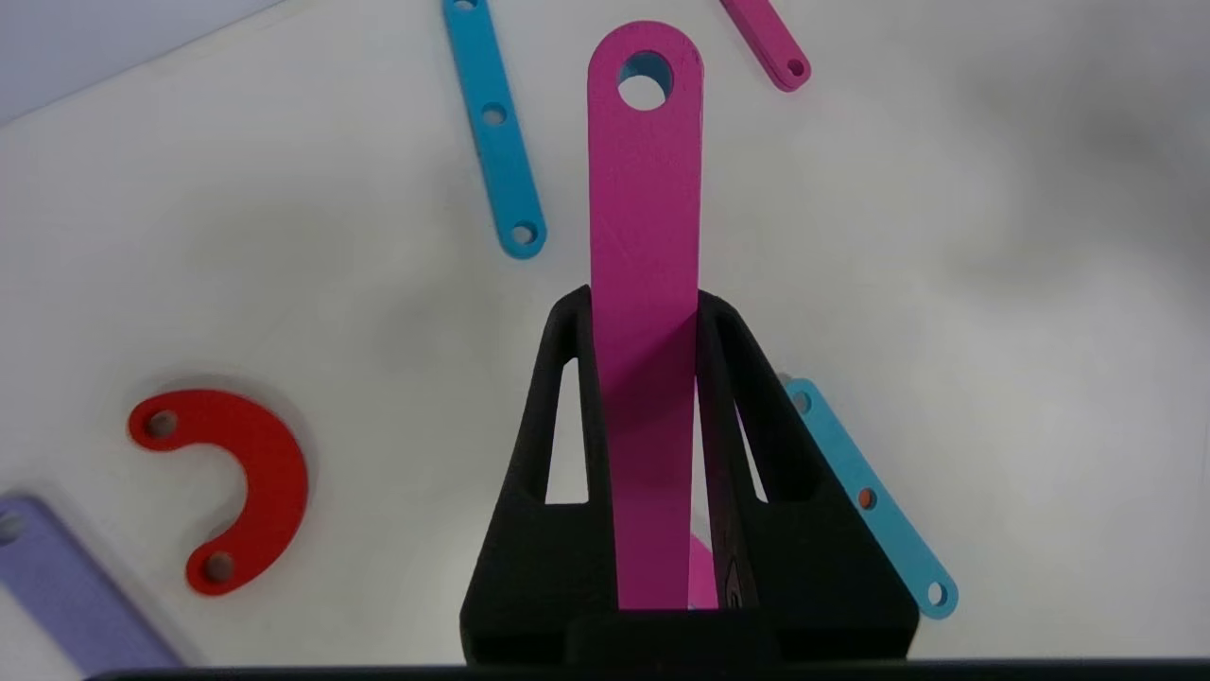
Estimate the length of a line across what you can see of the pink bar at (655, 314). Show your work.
Actual size ≈ 1.9 cm
Opposite edges: (592, 316), (696, 314)
Size in pixels = √((696 - 592)² + (316 - 314)²) = 104 px
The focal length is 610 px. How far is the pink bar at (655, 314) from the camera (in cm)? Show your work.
Distance = focal length · actual size / size in pixels = 610 · 1.9 / 104 = 11.1 cm
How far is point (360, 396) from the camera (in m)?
0.221
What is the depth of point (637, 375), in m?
0.117
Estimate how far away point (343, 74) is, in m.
0.242
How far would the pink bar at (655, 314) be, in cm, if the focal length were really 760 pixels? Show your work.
Distance = focal length · actual size / size in pixels = 760 · 1.9 / 104 = 13.9 cm
